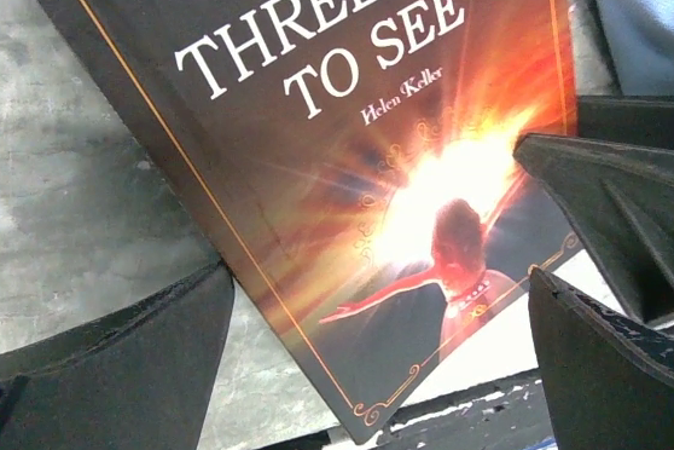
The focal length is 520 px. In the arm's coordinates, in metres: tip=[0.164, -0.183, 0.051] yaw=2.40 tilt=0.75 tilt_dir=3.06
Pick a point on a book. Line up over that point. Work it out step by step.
Book: at (327, 62)
Spot straight below the gripper: (333, 240)
Error right in the picture ~ 0.000 m
Error up in the picture ~ 0.057 m
Picture right, in the arm's axes = (cos(yaw), sin(yaw)) = (cos(2.40), sin(2.40)) = (-0.737, 0.675)
Picture up, in the arm's axes = (-sin(yaw), cos(yaw)) = (-0.675, -0.737)
Move = error right * picture right + error up * picture up = 0.000 * (-0.737, 0.675) + 0.057 * (-0.675, -0.737) = (-0.038, -0.042) m
Target = tip + move = (0.164, -0.183) + (-0.038, -0.042) = (0.126, -0.225) m
Length of the move = sqrt((-0.038)**2 + (-0.042)**2) = 0.057 m
Lined up already (within 0.02 m)? 0.057 >= 0.02, so no
